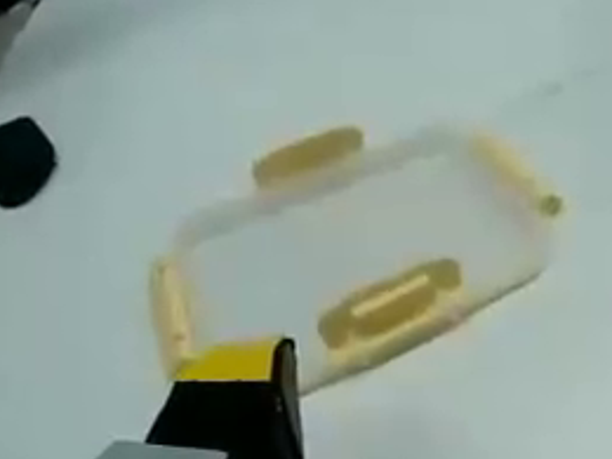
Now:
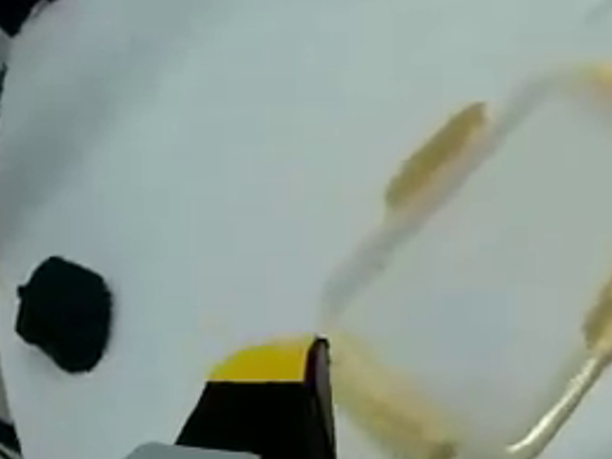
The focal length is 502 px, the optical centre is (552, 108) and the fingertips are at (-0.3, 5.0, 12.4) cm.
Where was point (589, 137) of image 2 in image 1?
[449, 195]
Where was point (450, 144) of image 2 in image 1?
[323, 154]
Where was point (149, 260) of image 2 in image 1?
[94, 147]
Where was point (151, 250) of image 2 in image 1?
[99, 142]
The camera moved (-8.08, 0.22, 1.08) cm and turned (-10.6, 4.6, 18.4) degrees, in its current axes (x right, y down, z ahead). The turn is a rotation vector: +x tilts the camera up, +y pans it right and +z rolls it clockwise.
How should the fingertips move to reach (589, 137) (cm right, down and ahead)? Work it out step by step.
In image 1: (449, 195)
Lens distortion: small
With the camera's turn undone = (449, 195) rotated by (10.6, -4.6, -18.4) degrees = (428, 138)
Parallax in x = 428 − 589 = -161 px
Pixels from centre = 428 − 552 = -124 px
Depth = (focal length × move right − pixels from centre × move ahead) ÷ parallax = (502 × (-8.08) − (-124) × 1.08) ÷ (-161) = (-4056.16 − (-133.92)) ÷ (-161) = -3922.24 ÷ (-161) = 24.4 cm
Right of the camera = (x − centre x) × depth ÷ focal length = (589 − 552) × 24.4 ÷ 502 = 1.8 cm
Down from the camera = (y − centre y) × depth ÷ focal length = (137 − 108) × 24.4 ÷ 502 = 1.4 cm
Offset = (right, down, depth) − fingertips = (1.8, 1.4, 24.4) − (-0.3, 5.0, 12.4) = (2.1, -3.6, 12.0) cm
Is that point where the fingertips would close? no
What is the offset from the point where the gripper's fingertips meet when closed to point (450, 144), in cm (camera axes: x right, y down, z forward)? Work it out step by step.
In image 1: (323, 154)
Lens distortion: too large to triangulate
Depth ≈ 21.1 cm
Right of the camera = (x − centre x) × depth ÷ focal length = (450 − 552) × 21.1 ÷ 502 = -4.3 cm
Down from the camera = (y − centre y) × depth ÷ focal length = (144 − 108) × 21.1 ÷ 502 = 1.5 cm
Offset = (right, down, depth) − fingertips = (-4.3, 1.5, 21.1) − (-0.3, 5.0, 12.4) = (-4.0, -3.5, 8.7) cm
Is that point where the fingertips would close? no
